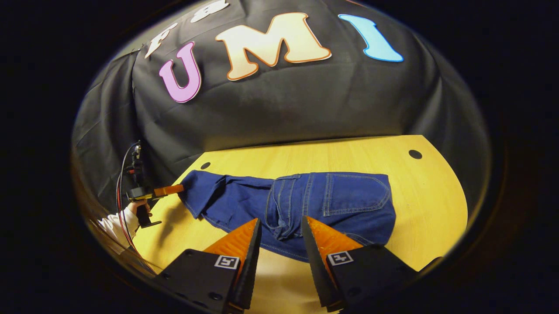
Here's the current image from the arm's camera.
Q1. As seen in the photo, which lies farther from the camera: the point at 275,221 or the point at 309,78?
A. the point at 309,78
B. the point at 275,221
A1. A

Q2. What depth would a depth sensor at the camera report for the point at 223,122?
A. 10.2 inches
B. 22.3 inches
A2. B

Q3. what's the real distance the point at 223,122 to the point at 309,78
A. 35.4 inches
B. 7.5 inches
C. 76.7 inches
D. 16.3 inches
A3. D

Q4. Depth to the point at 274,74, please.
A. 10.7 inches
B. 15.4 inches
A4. B

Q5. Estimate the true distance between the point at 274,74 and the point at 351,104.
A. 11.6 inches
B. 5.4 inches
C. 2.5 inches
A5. A

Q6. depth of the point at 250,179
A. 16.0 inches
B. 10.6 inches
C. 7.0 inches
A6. A

